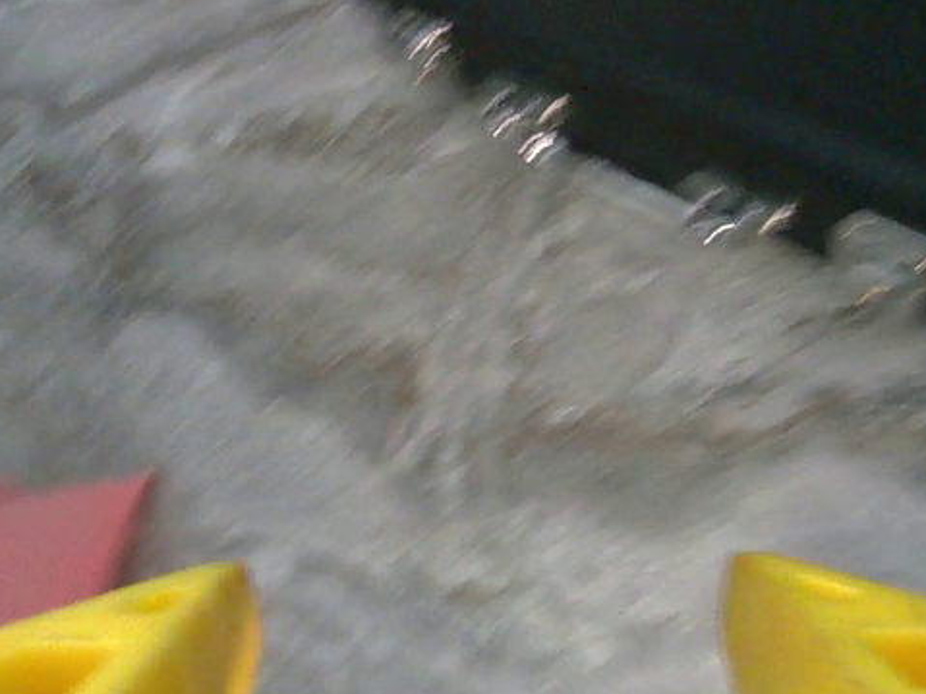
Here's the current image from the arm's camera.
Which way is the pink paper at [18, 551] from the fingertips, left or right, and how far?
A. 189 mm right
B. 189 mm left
B. 189 mm left
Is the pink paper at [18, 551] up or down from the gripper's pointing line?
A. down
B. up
A. down
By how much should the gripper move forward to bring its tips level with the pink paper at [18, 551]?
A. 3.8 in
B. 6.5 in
B. 6.5 in
